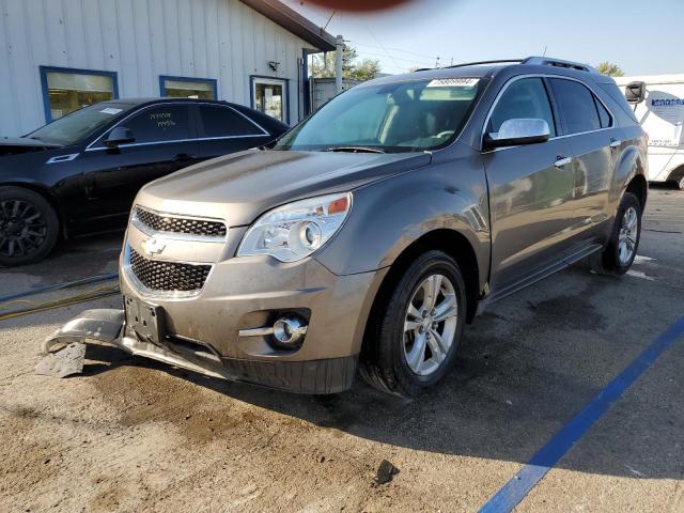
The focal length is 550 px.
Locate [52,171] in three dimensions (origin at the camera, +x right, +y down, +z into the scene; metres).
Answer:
(-2.93, -0.86, 5.60)

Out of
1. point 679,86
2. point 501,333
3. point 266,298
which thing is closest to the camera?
point 266,298

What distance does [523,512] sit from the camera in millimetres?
2150

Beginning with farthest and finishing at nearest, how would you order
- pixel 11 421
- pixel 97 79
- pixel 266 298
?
pixel 97 79, pixel 11 421, pixel 266 298

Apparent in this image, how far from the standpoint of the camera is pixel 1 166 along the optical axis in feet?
17.5

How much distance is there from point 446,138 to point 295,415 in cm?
176

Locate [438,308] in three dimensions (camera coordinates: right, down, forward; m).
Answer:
(0.53, 0.29, 3.04)

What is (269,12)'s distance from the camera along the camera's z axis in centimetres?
1199

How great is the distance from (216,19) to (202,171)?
31.0 ft

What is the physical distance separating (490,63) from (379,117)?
41.7 inches

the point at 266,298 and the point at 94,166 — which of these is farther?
the point at 94,166

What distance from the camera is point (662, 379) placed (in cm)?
325

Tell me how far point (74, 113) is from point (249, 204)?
523cm

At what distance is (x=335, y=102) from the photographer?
4320mm

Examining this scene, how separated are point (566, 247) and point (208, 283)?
2.91 metres

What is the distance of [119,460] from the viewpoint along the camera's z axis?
2.48 meters

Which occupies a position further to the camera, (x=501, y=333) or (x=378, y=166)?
(x=501, y=333)

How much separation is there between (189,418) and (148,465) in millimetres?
394

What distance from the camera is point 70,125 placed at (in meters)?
6.34

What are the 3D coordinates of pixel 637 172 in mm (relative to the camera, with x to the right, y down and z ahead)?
(2722, -773, 5086)

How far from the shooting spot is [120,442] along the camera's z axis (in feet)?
8.58

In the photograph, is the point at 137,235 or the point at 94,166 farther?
the point at 94,166

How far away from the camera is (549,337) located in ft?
12.8
